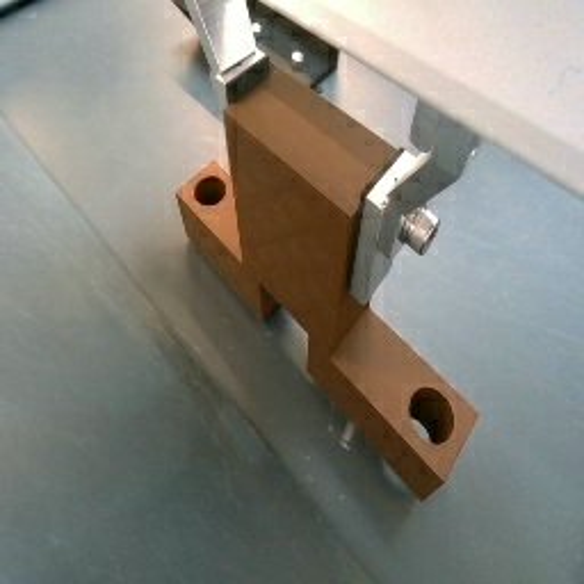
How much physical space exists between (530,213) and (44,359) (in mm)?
320

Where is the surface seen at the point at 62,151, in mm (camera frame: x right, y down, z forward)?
(-172, -81, 273)

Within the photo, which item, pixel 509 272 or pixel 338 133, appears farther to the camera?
pixel 509 272

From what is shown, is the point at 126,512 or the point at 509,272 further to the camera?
the point at 509,272

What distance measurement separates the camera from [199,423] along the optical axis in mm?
171

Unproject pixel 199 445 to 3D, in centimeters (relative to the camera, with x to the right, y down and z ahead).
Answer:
(-4.0, 5.4, 16.7)

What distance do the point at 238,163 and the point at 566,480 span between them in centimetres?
20.5

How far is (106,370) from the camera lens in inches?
6.95

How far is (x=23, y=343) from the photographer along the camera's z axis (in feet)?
0.59

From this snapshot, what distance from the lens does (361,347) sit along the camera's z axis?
0.17m

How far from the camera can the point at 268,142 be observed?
0.409ft

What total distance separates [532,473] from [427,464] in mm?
83

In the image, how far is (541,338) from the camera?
0.716ft

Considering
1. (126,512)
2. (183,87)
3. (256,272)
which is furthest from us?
(183,87)

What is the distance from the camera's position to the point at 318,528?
0.527ft

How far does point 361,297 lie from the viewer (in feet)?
0.44

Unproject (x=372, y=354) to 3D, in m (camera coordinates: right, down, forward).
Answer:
(0.041, 0.022, 0.167)

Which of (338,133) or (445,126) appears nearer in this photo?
(445,126)

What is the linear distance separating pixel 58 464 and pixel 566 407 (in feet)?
0.87

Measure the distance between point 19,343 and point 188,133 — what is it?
166 millimetres

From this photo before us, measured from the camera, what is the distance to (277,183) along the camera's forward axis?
12.9cm

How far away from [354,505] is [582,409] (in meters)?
0.14

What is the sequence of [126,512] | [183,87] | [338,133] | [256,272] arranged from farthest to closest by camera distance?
[183,87] → [256,272] → [126,512] → [338,133]
